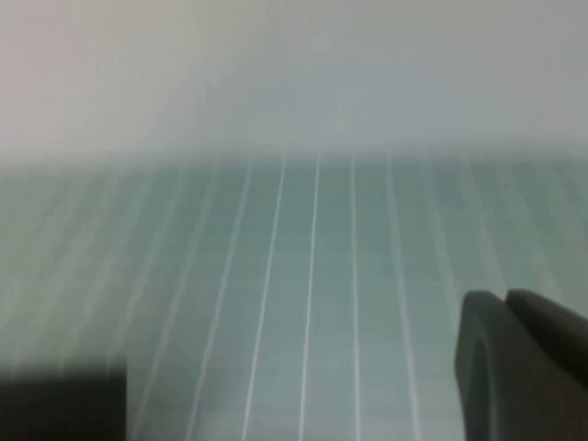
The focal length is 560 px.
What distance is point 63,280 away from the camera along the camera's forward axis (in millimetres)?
679

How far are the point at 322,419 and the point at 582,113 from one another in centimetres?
51.1

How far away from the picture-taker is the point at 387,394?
0.502 m

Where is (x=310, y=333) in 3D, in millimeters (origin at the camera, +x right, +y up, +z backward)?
(18, -104, -568)

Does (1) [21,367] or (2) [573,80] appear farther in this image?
(2) [573,80]

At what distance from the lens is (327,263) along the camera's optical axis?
25.57 inches

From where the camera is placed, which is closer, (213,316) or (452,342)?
(452,342)

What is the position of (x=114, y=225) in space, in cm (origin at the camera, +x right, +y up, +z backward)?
(-24.0, 0.9, -75.6)

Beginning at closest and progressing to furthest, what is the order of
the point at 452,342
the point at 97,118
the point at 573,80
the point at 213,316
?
the point at 452,342, the point at 213,316, the point at 573,80, the point at 97,118

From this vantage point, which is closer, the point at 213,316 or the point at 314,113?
the point at 213,316

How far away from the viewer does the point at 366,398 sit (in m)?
0.501

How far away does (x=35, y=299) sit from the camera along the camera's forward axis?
658 millimetres

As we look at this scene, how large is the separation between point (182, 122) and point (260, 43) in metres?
0.159

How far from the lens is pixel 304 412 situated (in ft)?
1.632

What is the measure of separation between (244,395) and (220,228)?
10.43 inches

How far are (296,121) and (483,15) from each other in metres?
0.250

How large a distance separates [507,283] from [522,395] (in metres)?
0.569

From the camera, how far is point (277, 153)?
30.12 inches

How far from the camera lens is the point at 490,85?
2.229 feet

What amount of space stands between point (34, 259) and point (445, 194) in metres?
0.535

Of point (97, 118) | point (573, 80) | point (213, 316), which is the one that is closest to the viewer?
point (213, 316)

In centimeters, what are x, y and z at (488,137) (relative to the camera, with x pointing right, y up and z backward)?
(25.6, 12.4, -73.3)

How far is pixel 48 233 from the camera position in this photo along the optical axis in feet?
2.490
